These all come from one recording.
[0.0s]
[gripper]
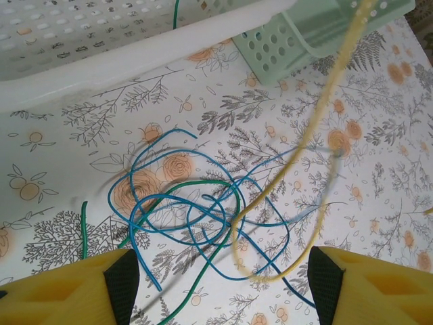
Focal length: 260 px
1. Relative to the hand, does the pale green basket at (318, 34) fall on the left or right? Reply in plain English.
Hmm, right.
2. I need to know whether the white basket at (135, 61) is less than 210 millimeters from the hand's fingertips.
yes
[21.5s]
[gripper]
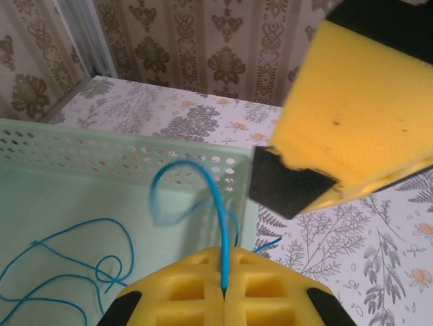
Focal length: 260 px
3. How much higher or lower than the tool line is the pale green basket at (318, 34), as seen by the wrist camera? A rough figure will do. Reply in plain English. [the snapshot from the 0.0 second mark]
Should be 73 millimeters up.
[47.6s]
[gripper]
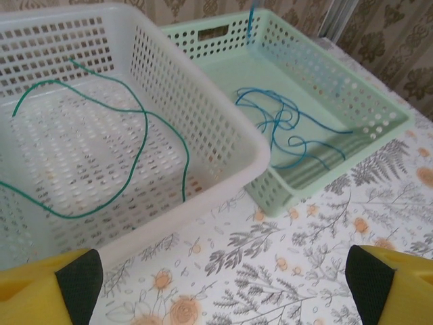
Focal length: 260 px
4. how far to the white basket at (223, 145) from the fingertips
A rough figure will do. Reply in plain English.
The fingertips are 227 millimeters from the white basket at (223, 145).
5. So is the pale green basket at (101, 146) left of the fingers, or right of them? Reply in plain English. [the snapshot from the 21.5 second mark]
That's left.
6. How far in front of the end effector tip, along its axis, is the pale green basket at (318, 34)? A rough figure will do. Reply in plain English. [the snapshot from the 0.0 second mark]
Approx. 354 millimeters.
